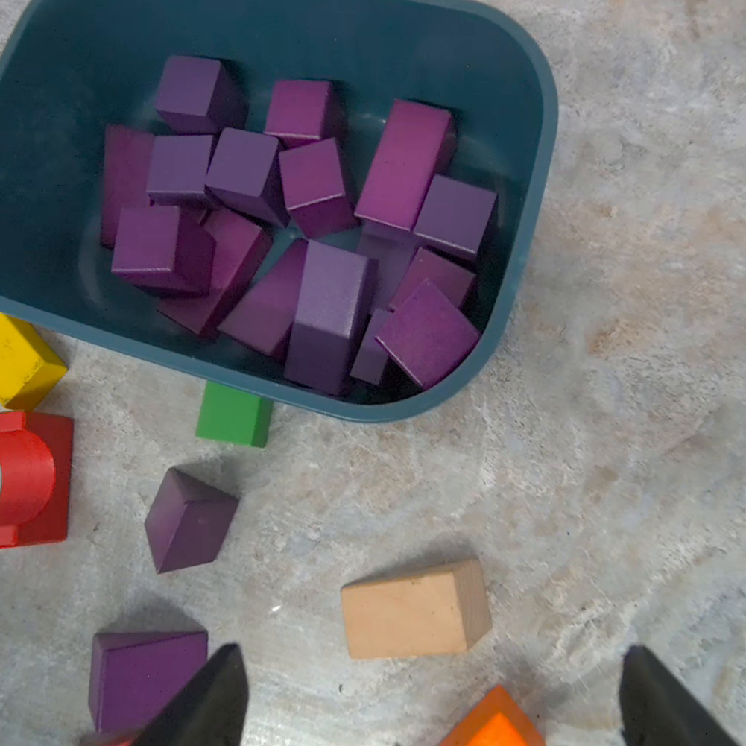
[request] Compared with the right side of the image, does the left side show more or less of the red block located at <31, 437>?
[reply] more
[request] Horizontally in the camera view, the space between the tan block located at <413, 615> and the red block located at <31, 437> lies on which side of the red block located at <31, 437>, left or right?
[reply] right
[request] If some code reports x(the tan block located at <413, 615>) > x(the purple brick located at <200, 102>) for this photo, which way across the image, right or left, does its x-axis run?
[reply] right
